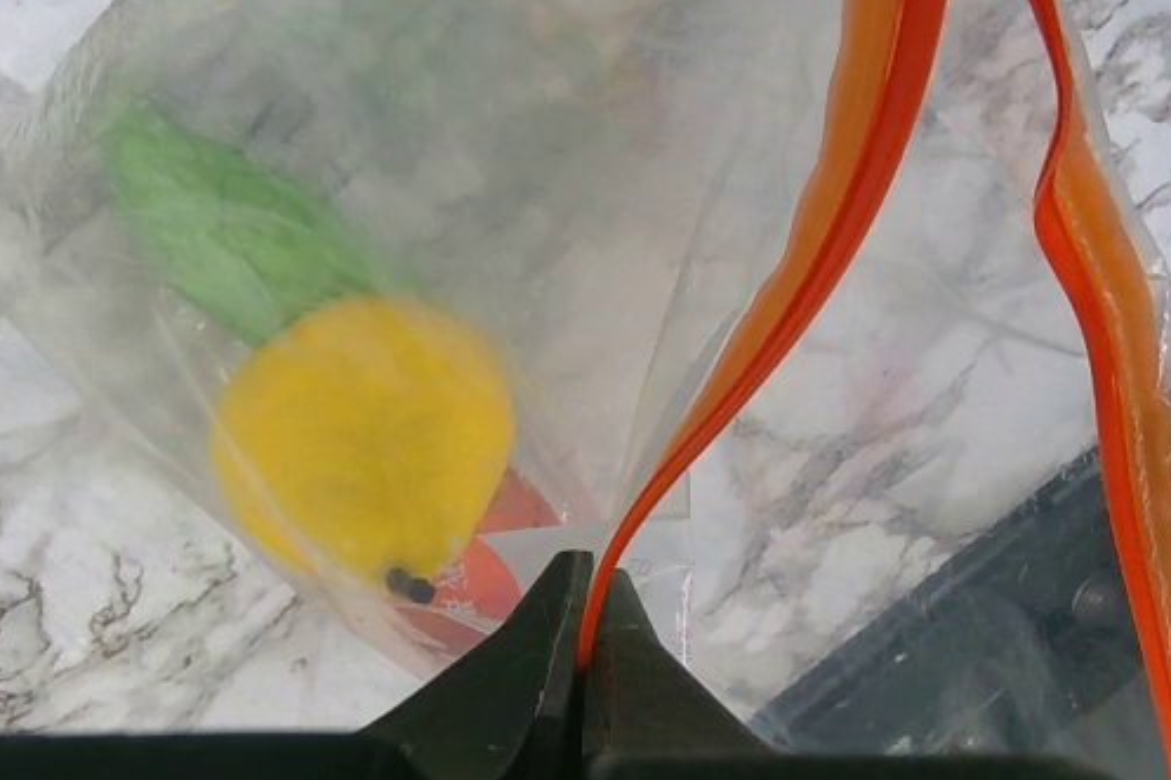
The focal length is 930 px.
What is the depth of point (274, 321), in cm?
28.1
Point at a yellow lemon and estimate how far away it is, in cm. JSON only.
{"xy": [366, 427], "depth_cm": 29.2}
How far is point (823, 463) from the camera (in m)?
0.386
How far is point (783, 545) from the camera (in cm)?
39.1
